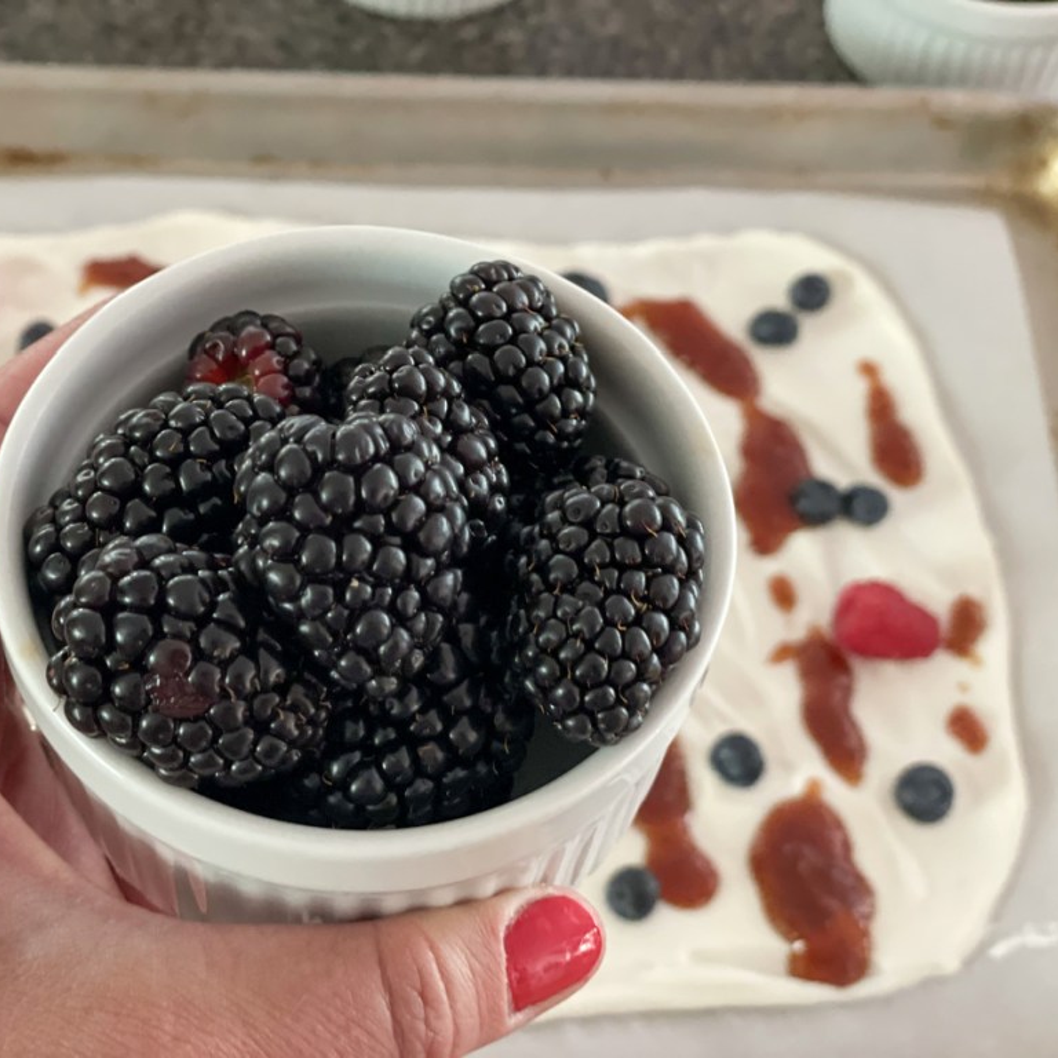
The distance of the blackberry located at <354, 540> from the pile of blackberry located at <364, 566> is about 0.3 cm.
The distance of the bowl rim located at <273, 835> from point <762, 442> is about 20.7 cm.
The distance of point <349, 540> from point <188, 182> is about 23.5 cm.
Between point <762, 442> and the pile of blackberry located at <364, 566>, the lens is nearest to the pile of blackberry located at <364, 566>.
